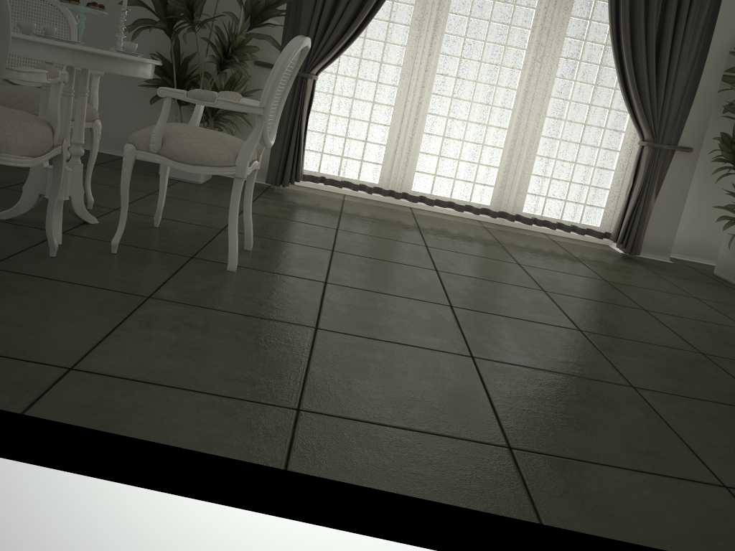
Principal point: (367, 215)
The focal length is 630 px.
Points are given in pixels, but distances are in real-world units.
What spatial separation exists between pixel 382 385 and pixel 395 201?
12.0 ft

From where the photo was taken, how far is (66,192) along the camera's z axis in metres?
2.85

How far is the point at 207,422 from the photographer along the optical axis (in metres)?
1.56

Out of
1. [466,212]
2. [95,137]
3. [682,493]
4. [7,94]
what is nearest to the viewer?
[682,493]

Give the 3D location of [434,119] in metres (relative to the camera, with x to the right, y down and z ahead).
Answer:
(0.54, -0.77, 5.08)

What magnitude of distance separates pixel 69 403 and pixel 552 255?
3734 mm

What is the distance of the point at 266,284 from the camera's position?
2696mm

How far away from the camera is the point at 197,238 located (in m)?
3.20

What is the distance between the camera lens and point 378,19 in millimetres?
4972

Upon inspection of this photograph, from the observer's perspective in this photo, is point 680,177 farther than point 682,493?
Yes

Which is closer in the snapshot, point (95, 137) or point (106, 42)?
point (95, 137)

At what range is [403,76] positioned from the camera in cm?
510

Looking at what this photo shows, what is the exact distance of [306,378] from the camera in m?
1.90

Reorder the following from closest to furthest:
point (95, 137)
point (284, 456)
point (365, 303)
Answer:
1. point (284, 456)
2. point (365, 303)
3. point (95, 137)

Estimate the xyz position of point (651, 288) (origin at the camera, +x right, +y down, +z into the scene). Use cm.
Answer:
(187, 48, 417)

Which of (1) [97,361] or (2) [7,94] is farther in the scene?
(2) [7,94]

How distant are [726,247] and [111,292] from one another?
477cm

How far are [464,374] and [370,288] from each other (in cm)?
86

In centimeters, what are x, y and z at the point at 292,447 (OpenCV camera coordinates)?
(-18, 56, 153)

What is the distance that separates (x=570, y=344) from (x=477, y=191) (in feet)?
8.59

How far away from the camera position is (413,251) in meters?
3.87

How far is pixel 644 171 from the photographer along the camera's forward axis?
493 centimetres

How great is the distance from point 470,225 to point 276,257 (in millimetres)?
2471
